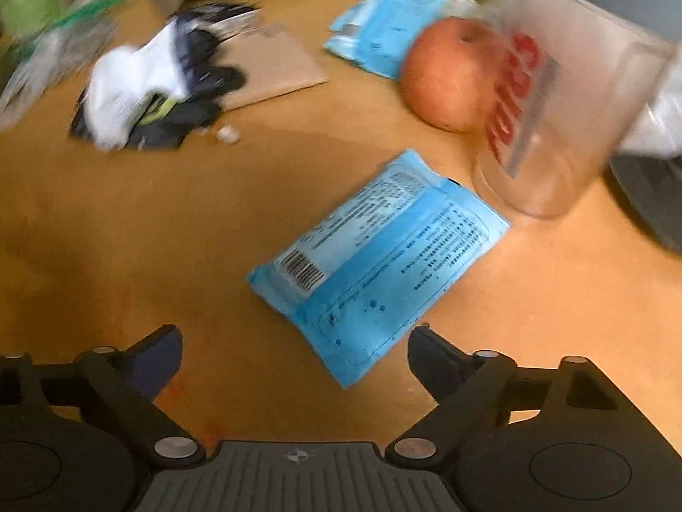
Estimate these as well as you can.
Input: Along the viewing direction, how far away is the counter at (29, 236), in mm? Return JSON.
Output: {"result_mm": 247}
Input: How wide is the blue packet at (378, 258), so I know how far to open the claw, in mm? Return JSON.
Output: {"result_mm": 69}
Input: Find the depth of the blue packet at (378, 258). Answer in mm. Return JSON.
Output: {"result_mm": 192}
